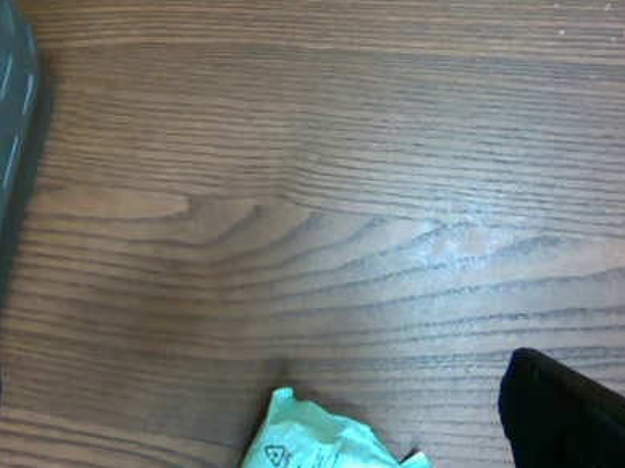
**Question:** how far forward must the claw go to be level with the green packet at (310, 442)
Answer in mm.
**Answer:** approximately 88mm

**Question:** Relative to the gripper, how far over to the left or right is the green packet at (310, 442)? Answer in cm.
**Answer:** right by 3.0cm

